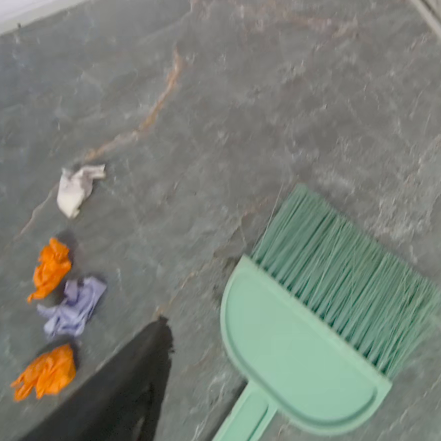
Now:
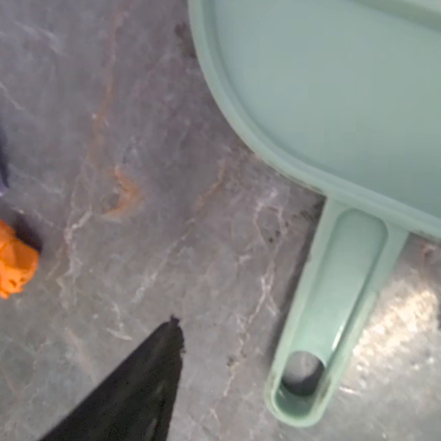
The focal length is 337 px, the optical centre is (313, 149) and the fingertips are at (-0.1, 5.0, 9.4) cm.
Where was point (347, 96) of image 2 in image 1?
[270, 338]
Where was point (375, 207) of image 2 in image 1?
[265, 393]
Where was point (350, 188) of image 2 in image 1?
[258, 380]
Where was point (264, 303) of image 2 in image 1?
out of view
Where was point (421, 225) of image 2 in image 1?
[281, 408]
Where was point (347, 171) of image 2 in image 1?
[260, 372]
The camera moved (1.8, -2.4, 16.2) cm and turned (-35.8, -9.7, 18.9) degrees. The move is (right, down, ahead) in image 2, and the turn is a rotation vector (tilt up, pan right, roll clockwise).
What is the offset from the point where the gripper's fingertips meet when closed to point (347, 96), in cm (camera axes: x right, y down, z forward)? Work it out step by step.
Same point in image 1: (270, 338)
Lens distortion: small, but non-square pixels can throw off triangulation
Estimated depth ≈ 8.6 cm
Right of the camera = (x - centre x) * depth / focal length = (347 - 313) * 8.6 / 337 = 0.9 cm
Down from the camera = (y - centre y) * depth / focal length = (96 - 149) * 8.6 / 337 = -1.4 cm
From the fingertips = (right, down, depth) - fingertips = (0.9, -1.4, 8.6) - (-0.1, 5.0, 9.4) = (1.0, -6.4, -0.8) cm
Between the fingers? no
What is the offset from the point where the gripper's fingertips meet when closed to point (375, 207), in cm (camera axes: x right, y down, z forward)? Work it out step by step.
Same point in image 1: (265, 393)
Lens distortion: small, but non-square pixels can throw off triangulation
Estimated depth ≈ 8.8 cm
Right of the camera = (x - centre x) * depth / focal length = (375 - 313) * 8.8 / 337 = 1.6 cm
Down from the camera = (y - centre y) * depth / focal length = (207 - 149) * 8.8 / 337 = 1.5 cm
From the fingertips = (right, down, depth) - fingertips = (1.6, 1.5, 8.8) - (-0.1, 5.0, 9.4) = (1.7, -3.5, -0.6) cm
Between the fingers? no
